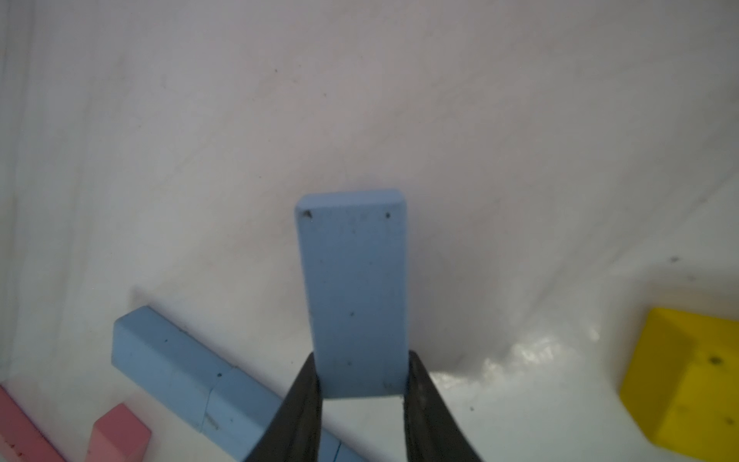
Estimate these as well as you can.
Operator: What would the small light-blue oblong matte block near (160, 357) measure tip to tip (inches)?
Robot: 2.1
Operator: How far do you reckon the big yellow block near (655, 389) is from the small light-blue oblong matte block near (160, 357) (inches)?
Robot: 6.9
